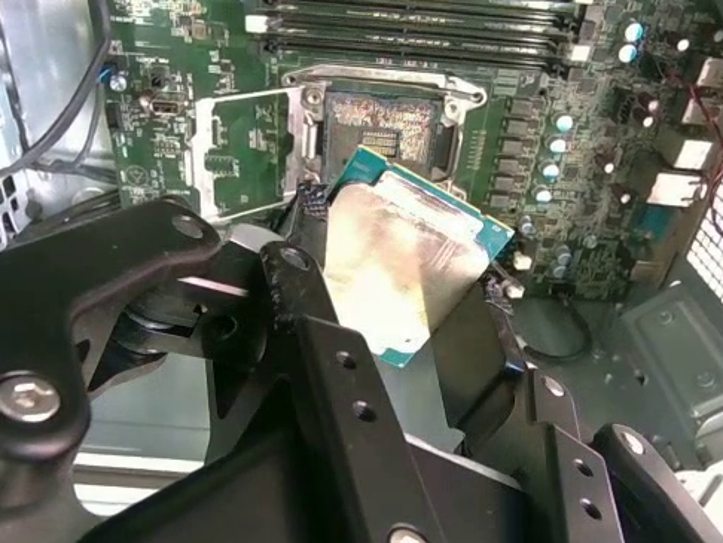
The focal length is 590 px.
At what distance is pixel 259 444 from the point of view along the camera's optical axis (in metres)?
0.075

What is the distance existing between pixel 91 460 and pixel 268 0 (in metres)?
0.211

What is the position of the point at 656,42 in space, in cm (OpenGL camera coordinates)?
(14.0, 10.9, -28.6)

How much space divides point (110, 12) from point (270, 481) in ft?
0.922

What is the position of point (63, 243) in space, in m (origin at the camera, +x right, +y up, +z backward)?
(-0.043, 0.004, -0.085)

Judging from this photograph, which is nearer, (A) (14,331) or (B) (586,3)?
(A) (14,331)

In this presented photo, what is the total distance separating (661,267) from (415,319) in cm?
22.9

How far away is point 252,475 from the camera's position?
0.227ft

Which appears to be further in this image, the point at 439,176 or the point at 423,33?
the point at 439,176

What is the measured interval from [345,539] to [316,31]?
264 millimetres

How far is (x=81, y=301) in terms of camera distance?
7.7 centimetres

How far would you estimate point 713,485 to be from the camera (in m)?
0.240

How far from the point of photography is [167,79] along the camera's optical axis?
0.975 ft

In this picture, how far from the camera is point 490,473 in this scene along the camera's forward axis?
8.7 cm

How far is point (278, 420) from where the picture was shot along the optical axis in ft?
0.279

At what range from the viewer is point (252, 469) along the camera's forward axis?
70mm

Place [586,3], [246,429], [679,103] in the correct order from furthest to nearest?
1. [679,103]
2. [586,3]
3. [246,429]

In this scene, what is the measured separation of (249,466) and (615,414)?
266 millimetres

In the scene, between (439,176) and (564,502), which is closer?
(564,502)

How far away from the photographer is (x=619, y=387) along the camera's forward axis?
302 millimetres

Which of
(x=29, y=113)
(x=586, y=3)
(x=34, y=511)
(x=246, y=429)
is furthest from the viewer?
(x=29, y=113)

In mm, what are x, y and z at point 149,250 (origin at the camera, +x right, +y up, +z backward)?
(-34, 3, -93)

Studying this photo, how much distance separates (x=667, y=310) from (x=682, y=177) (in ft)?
0.216
